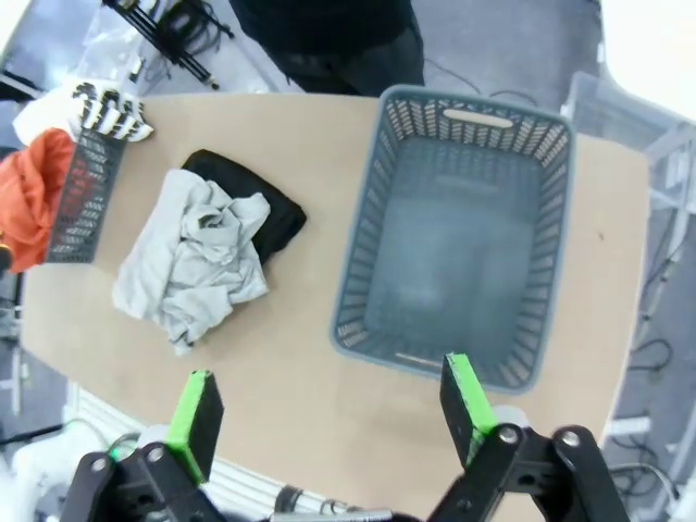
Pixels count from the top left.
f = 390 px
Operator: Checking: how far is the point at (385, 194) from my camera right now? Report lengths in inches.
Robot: Depth: 19.9 inches.
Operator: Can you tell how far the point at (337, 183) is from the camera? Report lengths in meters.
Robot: Maybe 0.552 meters.
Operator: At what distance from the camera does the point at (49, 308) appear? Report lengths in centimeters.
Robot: It's roughly 69.6 centimeters from the lens.
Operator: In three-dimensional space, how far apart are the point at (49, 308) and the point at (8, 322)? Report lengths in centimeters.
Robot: ~178.3 centimeters
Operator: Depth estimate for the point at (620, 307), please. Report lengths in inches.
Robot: Approximately 17.6 inches.
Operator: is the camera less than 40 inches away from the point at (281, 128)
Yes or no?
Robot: Yes
